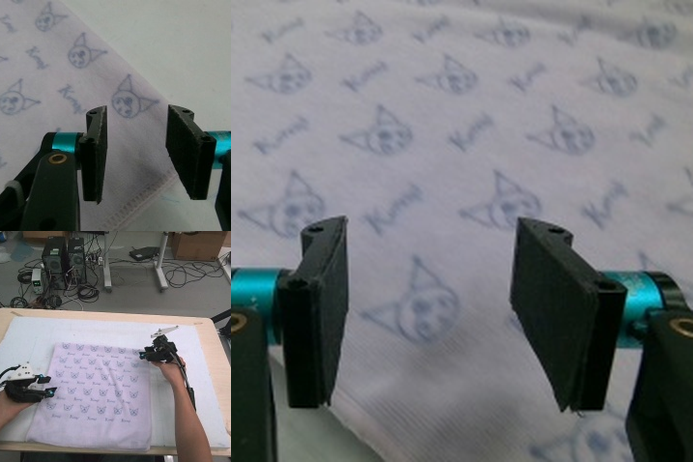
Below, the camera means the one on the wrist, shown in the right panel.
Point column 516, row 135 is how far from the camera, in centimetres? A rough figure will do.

Close to 20 centimetres.

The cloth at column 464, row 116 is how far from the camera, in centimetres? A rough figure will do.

Close to 20 centimetres.

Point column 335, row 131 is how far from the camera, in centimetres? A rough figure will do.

Close to 18 centimetres.

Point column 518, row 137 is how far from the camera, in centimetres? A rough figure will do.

Close to 20 centimetres.

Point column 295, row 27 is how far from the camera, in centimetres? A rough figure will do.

Close to 22 centimetres.

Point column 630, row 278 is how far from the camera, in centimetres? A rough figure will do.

Close to 9 centimetres.

